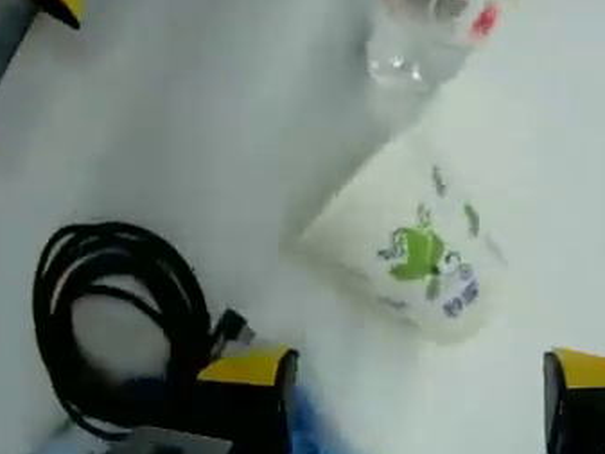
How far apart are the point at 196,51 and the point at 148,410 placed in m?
0.20

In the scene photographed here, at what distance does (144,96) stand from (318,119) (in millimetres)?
111

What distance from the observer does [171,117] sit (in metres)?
0.21

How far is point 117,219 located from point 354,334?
0.466 feet

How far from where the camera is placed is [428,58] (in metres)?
0.16

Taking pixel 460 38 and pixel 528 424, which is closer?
pixel 460 38

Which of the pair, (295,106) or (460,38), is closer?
(460,38)

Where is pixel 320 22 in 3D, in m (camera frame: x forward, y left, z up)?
(0.218, -0.006, 0.130)

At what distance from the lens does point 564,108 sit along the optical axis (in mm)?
207

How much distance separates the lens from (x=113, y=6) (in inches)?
8.82

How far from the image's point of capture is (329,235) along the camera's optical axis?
0.14 meters

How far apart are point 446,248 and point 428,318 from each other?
3.1cm

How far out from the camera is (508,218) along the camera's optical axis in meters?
0.20

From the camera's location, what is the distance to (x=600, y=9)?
226 millimetres

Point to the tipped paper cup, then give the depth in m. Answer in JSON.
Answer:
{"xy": [419, 244], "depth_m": 0.133}

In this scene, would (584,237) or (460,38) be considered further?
(584,237)

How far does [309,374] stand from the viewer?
184mm

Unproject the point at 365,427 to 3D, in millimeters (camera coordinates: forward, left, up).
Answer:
(179, -26, -107)
